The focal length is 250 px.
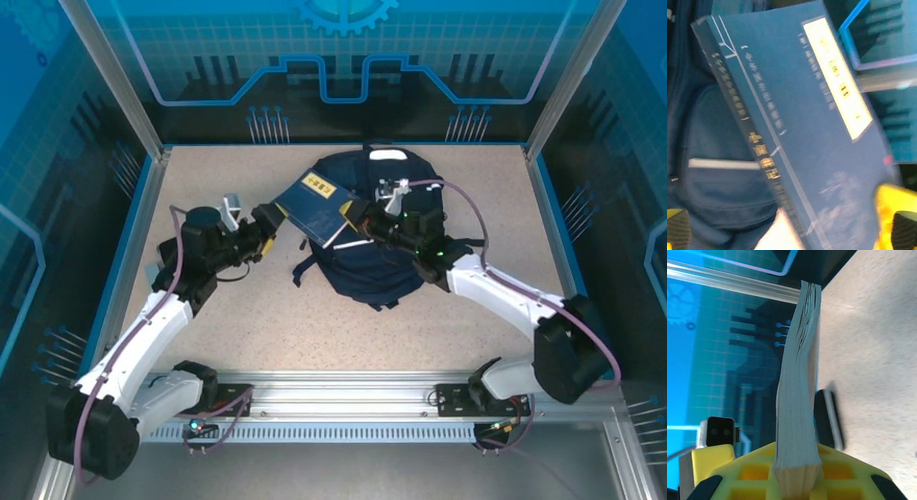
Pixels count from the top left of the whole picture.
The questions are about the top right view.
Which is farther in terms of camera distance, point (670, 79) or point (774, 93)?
point (670, 79)

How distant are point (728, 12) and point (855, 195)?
30.2 cm

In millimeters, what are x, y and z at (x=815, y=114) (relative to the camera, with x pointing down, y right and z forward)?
(-7, 15, 158)

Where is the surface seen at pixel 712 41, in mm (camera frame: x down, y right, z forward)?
(-39, -37, 114)

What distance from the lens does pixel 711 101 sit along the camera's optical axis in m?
0.299

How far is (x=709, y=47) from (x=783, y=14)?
6.1 centimetres

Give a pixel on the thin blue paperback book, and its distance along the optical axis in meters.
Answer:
(797, 127), 0.144 meters

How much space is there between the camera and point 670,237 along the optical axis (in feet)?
0.260

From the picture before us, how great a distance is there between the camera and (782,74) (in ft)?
0.466

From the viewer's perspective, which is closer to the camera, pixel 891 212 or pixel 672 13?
pixel 891 212

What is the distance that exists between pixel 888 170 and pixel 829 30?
0.130 meters

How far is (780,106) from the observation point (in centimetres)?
13.7

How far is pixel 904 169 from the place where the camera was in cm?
28.0

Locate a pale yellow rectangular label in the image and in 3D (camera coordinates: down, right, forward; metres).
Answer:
(832, 77), at (-0.035, 0.030, 0.182)

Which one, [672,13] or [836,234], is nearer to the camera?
[836,234]

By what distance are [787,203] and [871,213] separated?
91 mm

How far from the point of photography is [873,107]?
869 mm

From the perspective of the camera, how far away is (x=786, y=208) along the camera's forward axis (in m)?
0.135

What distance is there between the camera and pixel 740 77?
120 mm
